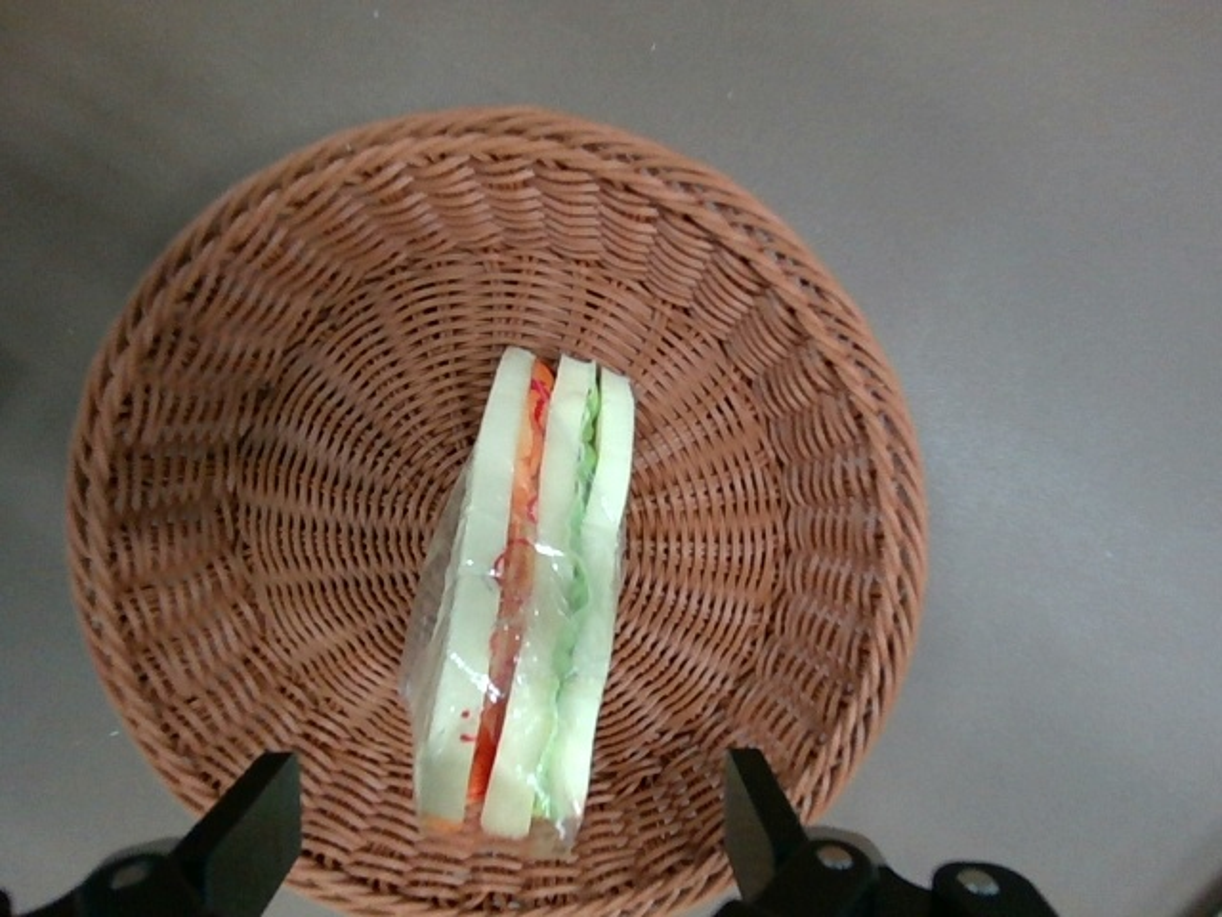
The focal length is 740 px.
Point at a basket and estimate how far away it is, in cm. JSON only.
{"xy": [231, 423], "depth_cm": 28.0}
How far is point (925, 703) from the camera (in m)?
0.31
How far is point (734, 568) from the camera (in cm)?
29.0
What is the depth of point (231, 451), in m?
0.29
